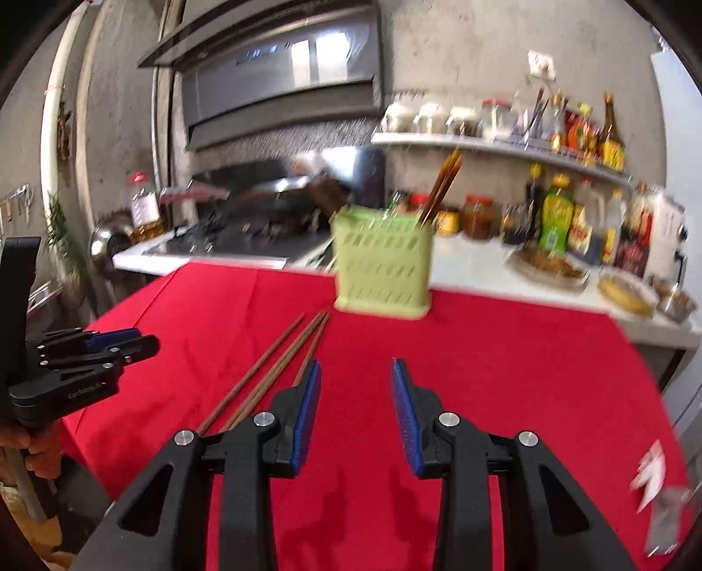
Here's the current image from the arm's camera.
**Question:** With the pale green perforated utensil holder near [384, 254] as the goal, is the required motion of the red cloth near [561, 375] to the left or to the right in the image?
**Answer:** left

**Question:** Judging by the image, which way, down or up, should the red cloth near [561, 375] go to reach the pale green perforated utensil holder near [384, 254]?
**Answer:** up

**Question:** Is a gripper opening of 30 centimeters wide enough to fit around the pale green perforated utensil holder near [384, 254]? Write 1 for yes and 0 for no.
**Answer:** 1

